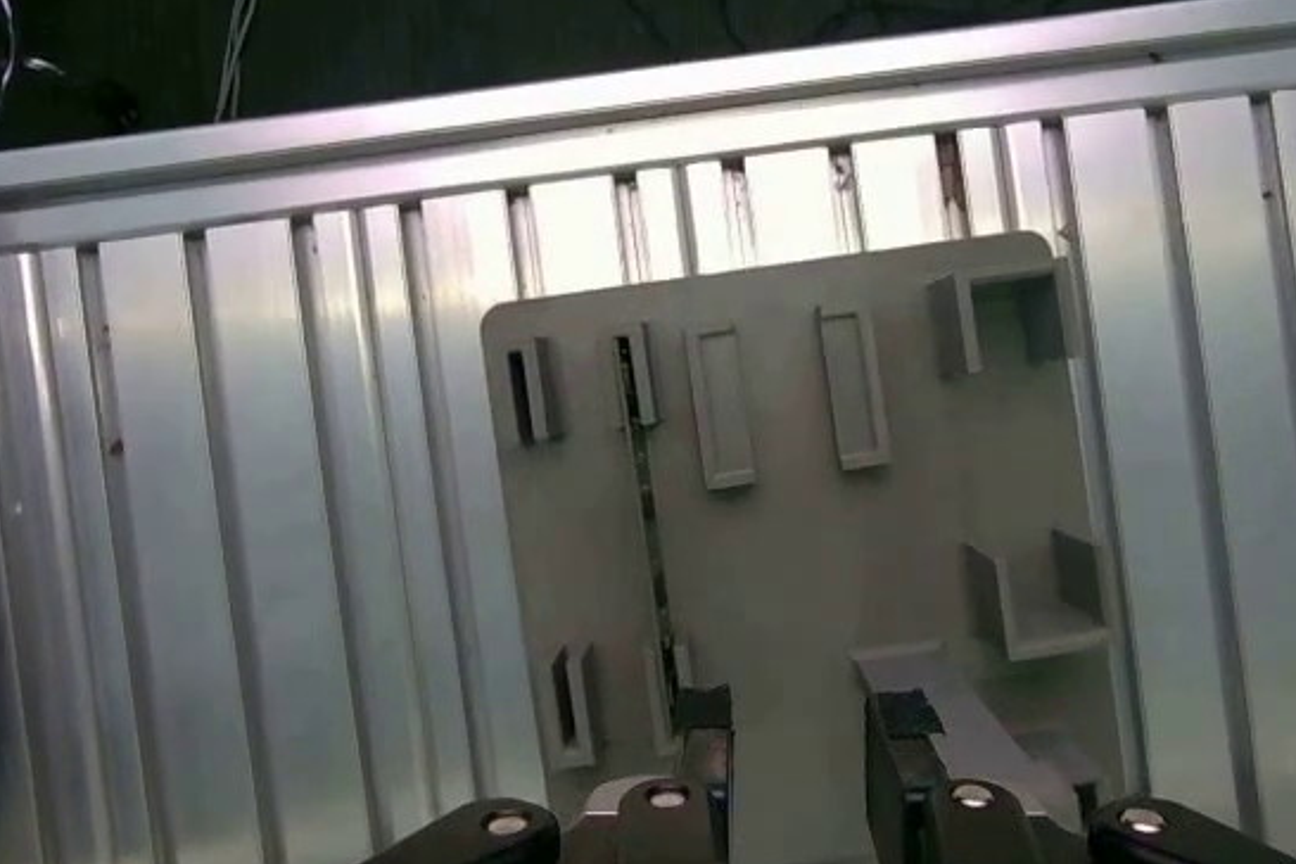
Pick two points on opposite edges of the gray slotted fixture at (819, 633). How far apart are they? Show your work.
Actual span ≈ 21.5 cm
Endpoints: (767, 269), (851, 858)
Span in pixels = √((851 − 767)² + (858 − 269)²) = 595 px
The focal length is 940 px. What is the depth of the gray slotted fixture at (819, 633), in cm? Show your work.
Depth = focal length × actual span / span in pixels = 940 × 21.5 / 595 = 34.0 cm
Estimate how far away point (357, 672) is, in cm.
34.2
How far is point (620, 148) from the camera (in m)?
0.344
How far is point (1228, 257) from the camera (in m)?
0.347
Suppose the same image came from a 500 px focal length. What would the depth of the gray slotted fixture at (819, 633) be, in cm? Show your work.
Depth = focal length × actual span / span in pixels = 500 × 21.5 / 595 = 18.1 cm
